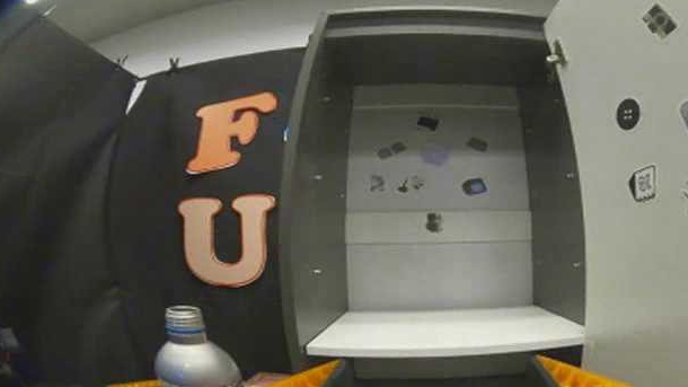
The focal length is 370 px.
### please estimate depth for the open cabinet at (435, 205)
Options: 54.9 inches | 29.4 inches
29.4 inches

### Verify: the shelf at (447, 333) has smaller depth from the camera than the surface at (419, 256).
Options: Yes | No
Yes

### Compute the norm of the vector from the surface at (407, 238) to the shelf at (447, 333).
Options: 11.8 inches | 3.5 inches | 1.9 inches | 6.4 inches
11.8 inches

### How far is the surface at (243, 297) from where the picture was taken?
Options: 38.2 inches | 57.7 inches
38.2 inches

### Give the 3D distance separating the open cabinet at (435, 205) and the surface at (243, 297).
Options: 48.4 inches | 24.4 inches
24.4 inches

### In this image, which is closer: the surface at (628, 205) or the surface at (407, 238)?
Options: the surface at (407, 238) | the surface at (628, 205)
the surface at (628, 205)

